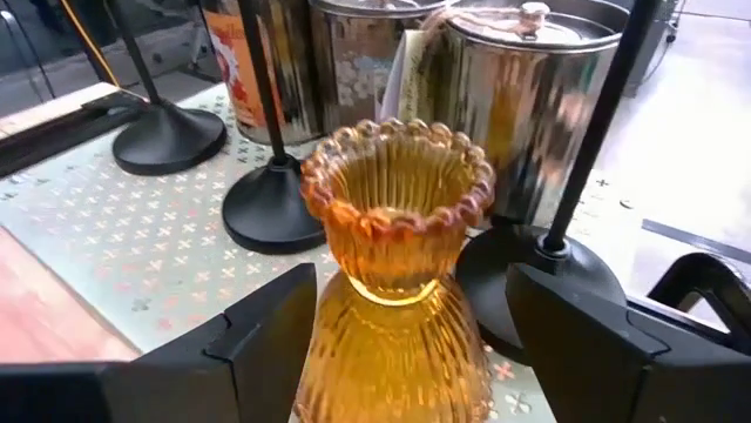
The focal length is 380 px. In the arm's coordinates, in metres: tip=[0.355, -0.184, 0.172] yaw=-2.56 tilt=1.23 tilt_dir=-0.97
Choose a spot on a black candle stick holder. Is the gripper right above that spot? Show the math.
Black candle stick holder: at (538, 247)
Going straight down, the gripper lands at: (424, 278)
Gap right in the image ≈ 0.049 m
Gap up in the image ≈ 0.040 m
Image right, in the arm's axes = (cos(yaw), sin(yaw)) = (cos(-2.56), sin(-2.56)) = (-0.836, -0.549)
Image up, in the arm's axes = (-sin(yaw), cos(yaw)) = (0.549, -0.836)
Move = gap right · image right + gap up · image up = 0.049 · (-0.836, -0.549) + 0.040 · (0.549, -0.836) = (-0.019, -0.060) m
Goal = tip + move = (0.355, -0.184) + (-0.019, -0.060) = (0.336, -0.244) m
Distance to move = √((-0.019)² + (-0.060)²) = 0.063 m
Lined up (within 0.02 m)? 0.063 ≥ 0.02, so no
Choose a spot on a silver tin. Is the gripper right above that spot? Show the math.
Silver tin: at (522, 81)
Going straight down, the gripper lands at: (424, 278)
Gap right in the image ≈ 0.040 m
Gap up in the image ≈ 0.067 m
Image right, in the arm's axes = (cos(yaw), sin(yaw)) = (cos(-2.56), sin(-2.56)) = (-0.836, -0.549)
Image up, in the arm's axes = (-sin(yaw), cos(yaw)) = (0.549, -0.836)
Move = gap right · image right + gap up · image up = 0.040 · (-0.836, -0.549) + 0.067 · (0.549, -0.836) = (0.003, -0.078) m
Goal = tip + move = (0.355, -0.184) + (0.003, -0.078) = (0.358, -0.262) m
Distance to move = √(0.003² + (-0.078)²) = 0.078 m
Lined up (within 0.02 m)? 0.078 ≥ 0.02, so no
